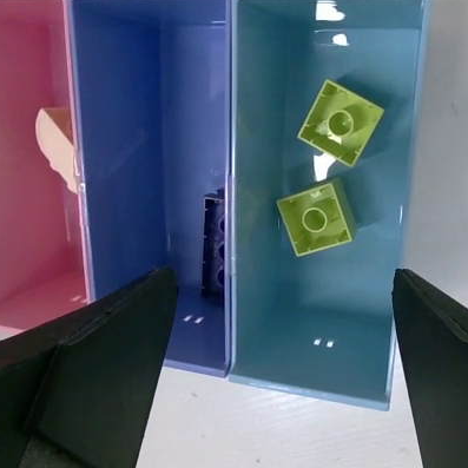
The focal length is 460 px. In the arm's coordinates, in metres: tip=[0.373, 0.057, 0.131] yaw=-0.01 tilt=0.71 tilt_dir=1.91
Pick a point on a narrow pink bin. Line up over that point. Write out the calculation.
Narrow pink bin: at (2, 64)
Spot straight below the gripper: (342, 219)
Gap right in the image: about -0.180 m
Gap up in the image: about 0.079 m
Image right, in the arm's axes = (cos(yaw), sin(yaw)) = (cos(-0.01), sin(-0.01)) = (1.000, -0.010)
Image up, in the arm's axes = (-sin(yaw), cos(yaw)) = (0.010, 1.000)
Move = gap right * image right + gap up * image up = -0.180 * (1.000, -0.010) + 0.079 * (0.010, 1.000) = (-0.179, 0.081) m
Target = tip + move = (0.373, 0.057) + (-0.179, 0.081) = (0.194, 0.138) m
Length of the move = sqrt((-0.179)^2 + 0.081^2) = 0.196 m
Already lined up (within 0.02 m)? 0.196 >= 0.02, so no
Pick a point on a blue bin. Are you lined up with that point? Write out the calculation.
Blue bin: at (311, 328)
Spot straight below the gripper: (342, 219)
Gap right in the image: about -0.016 m
Gap up in the image: about -0.063 m
Image right, in the arm's axes = (cos(yaw), sin(yaw)) = (cos(-0.01), sin(-0.01)) = (1.000, -0.010)
Image up, in the arm's axes = (-sin(yaw), cos(yaw)) = (0.010, 1.000)
Move = gap right * image right + gap up * image up = -0.016 * (1.000, -0.010) + (-0.063) * (0.010, 1.000) = (-0.017, -0.063) m
Target = tip + move = (0.373, 0.057) + (-0.017, -0.063) = (0.356, -0.006) m
Length of the move = sqrt((-0.017)^2 + (-0.063)^2) = 0.065 m
Lined up (within 0.02 m)? 0.065 >= 0.02, so no
